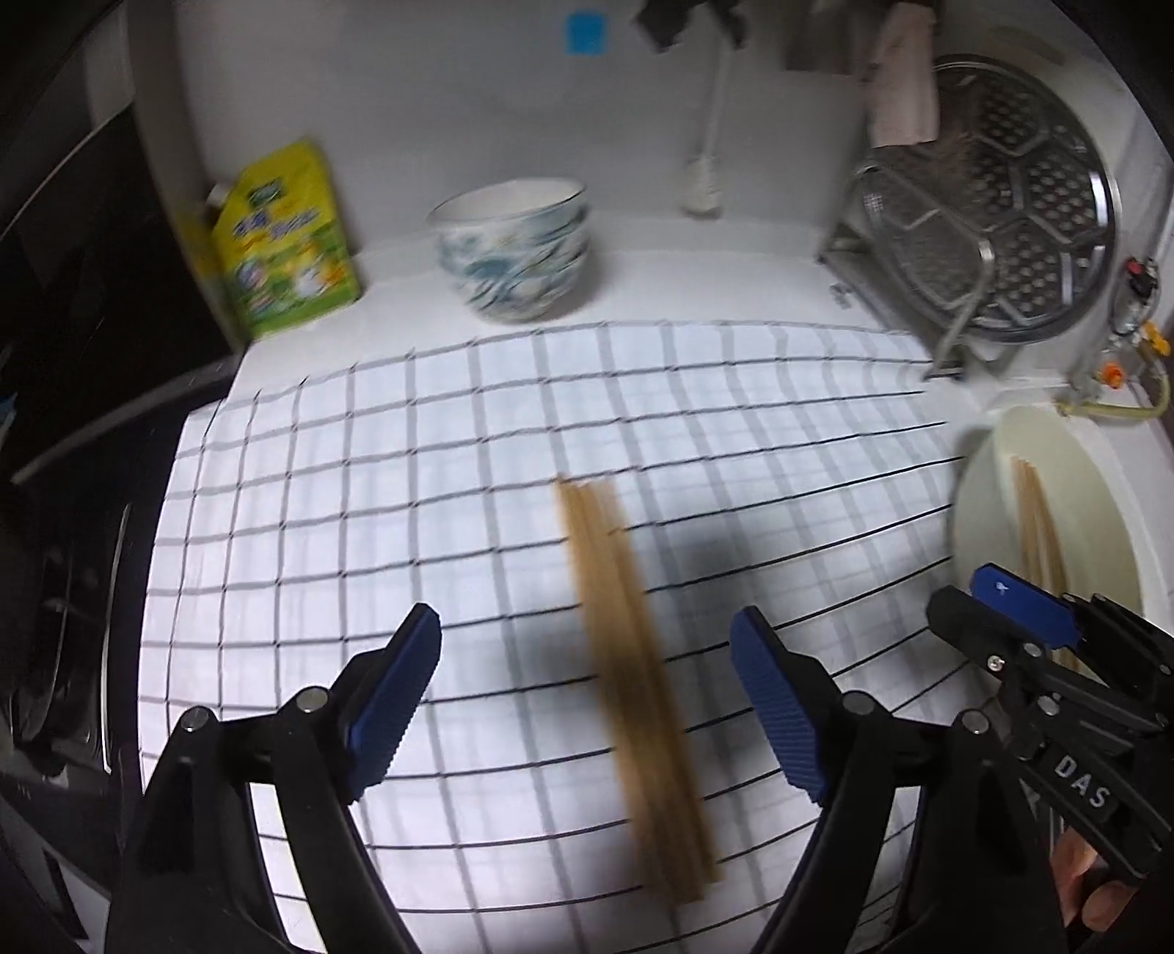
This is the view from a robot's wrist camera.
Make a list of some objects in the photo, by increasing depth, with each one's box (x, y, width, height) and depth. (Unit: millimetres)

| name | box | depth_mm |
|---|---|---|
| wooden chopstick | [555, 479, 162, 424] | 165 |
| blue patterned bowl | [428, 178, 160, 144] | 266 |
| white checkered cloth | [139, 324, 848, 630] | 282 |
| yellow detergent pouch | [213, 141, 147, 194] | 289 |
| white brush | [682, 30, 53, 188] | 365 |

